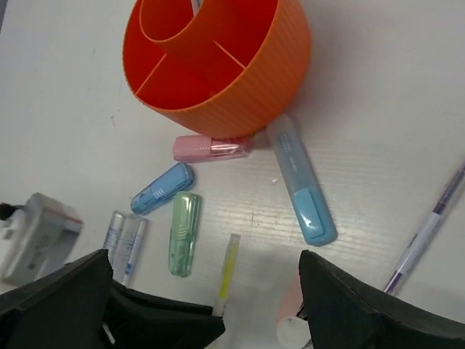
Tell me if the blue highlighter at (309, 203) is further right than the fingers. Yes.
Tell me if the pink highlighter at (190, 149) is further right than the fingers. No.
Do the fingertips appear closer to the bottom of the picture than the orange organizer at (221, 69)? Yes.
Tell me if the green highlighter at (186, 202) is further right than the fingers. No.
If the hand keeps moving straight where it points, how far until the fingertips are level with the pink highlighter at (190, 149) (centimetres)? 19.9
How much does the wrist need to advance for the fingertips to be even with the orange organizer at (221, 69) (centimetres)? 18.6
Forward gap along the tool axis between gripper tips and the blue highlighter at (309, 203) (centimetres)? 10.7
